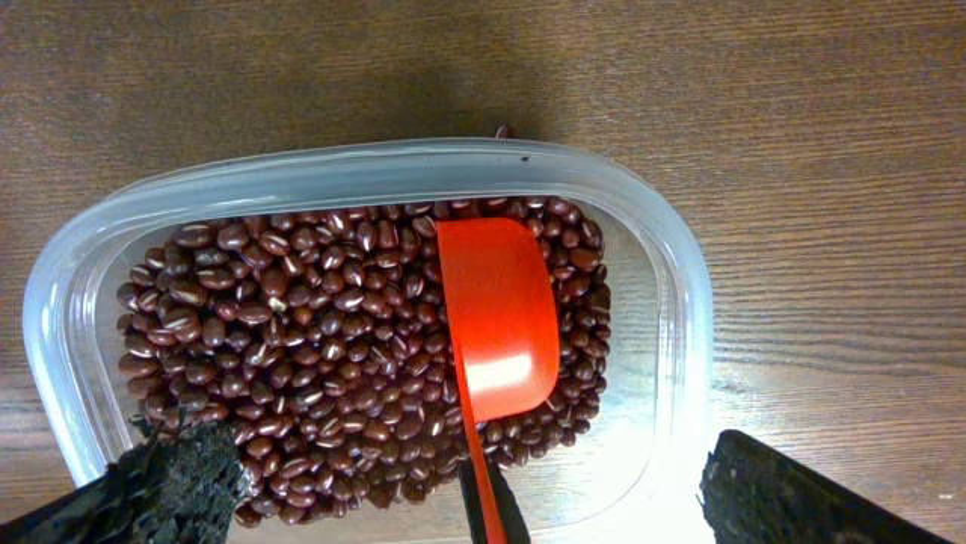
If you average the pixel positions of the beans at 304,348 and the scoop at 498,319, is the result to the left or right of the beans at 304,348? right
Trimming one side off the image so that the beans at 304,348 stays in, which side goes, the right or left? right
